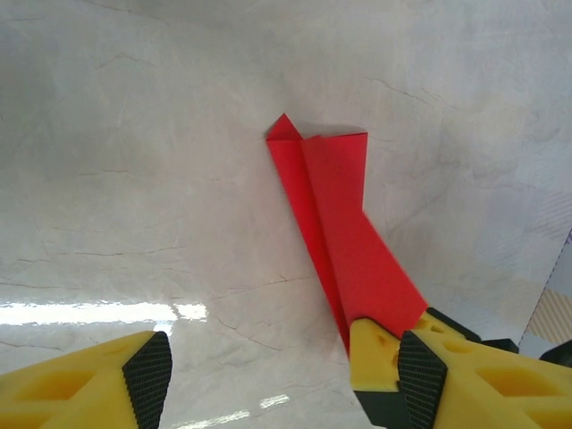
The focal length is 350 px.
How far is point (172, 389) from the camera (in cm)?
18.3
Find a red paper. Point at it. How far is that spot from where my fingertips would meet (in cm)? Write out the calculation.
Where the fingertips would meet: at (283, 348), depth ≈ 9.3 cm
Red paper: at (364, 281), depth ≈ 18.6 cm
Ahead = object depth - fingertip depth = 18.6 - 9.3 = 9.3 cm
Right of the fingertips ≈ 4.3 cm
Down from the fingertips ≈ 0.0 cm
Straight-line distance = sqrt(ahead^2 + right^2 + down^2) = sqrt(9.3^2 + 4.3^2 + 0.0^2) = 10.2 cm
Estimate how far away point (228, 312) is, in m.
0.189
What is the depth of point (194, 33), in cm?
13.5
